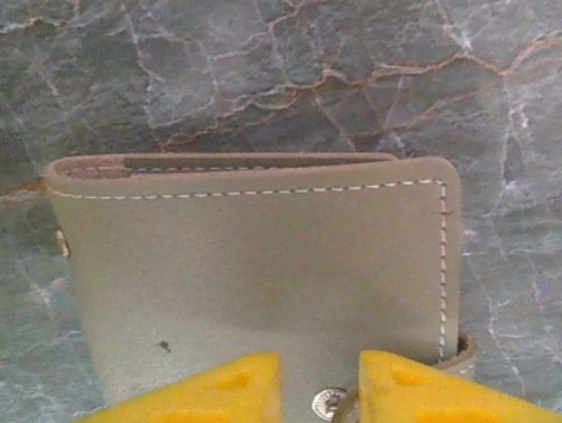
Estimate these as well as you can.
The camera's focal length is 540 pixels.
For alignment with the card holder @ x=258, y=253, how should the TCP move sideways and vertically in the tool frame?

0.5 inches to the left / 0.6 inches up

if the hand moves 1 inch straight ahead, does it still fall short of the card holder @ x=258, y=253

no

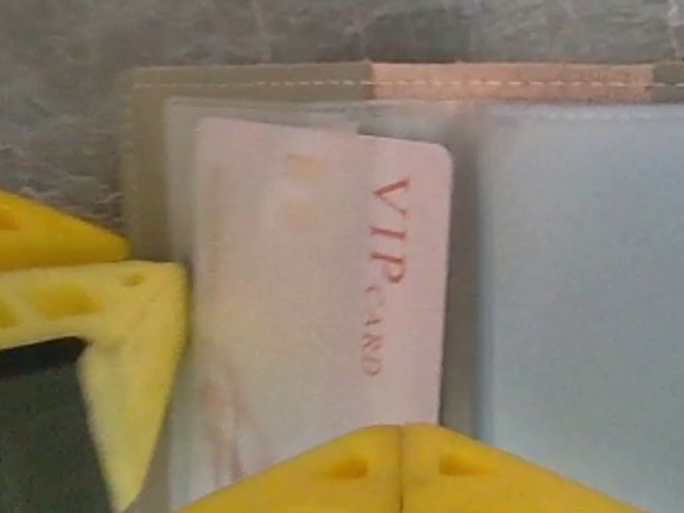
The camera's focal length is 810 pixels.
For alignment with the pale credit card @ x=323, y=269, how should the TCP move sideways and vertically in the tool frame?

0.5 inches to the left / 0.0 inches up

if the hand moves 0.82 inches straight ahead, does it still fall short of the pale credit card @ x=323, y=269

yes

